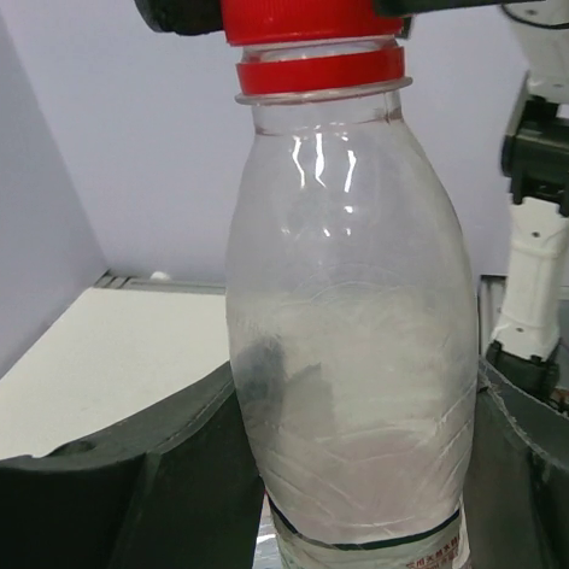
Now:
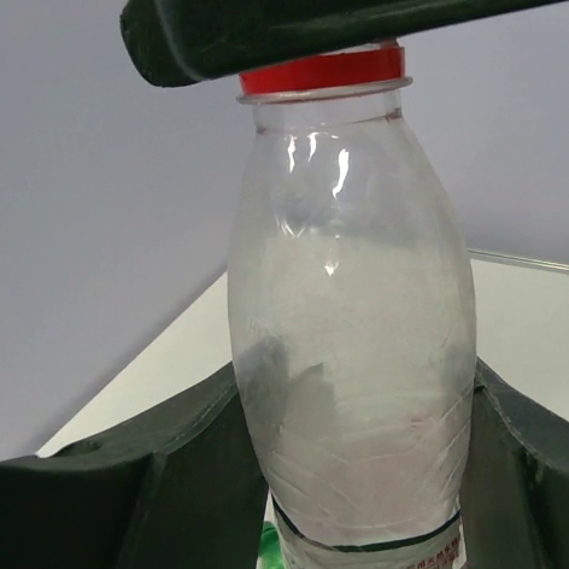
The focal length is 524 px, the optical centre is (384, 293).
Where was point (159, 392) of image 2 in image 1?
out of view
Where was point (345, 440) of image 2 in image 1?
moved
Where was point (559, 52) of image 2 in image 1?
hidden
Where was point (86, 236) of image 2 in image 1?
out of view
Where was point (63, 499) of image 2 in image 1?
on the gripper
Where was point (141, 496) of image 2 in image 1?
on the gripper
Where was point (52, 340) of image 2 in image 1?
out of view
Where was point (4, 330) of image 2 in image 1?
out of view
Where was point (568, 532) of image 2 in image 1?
on the gripper
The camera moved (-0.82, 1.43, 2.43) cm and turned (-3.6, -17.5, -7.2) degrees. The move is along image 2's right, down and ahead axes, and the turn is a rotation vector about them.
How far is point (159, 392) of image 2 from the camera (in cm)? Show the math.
Same point in image 1: out of view, so can't triangulate
Estimated depth ~ 75.4 cm
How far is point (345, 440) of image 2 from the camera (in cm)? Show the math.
Same point in image 1: it moved, so can't triangulate
Estimated depth ~ 10.2 cm
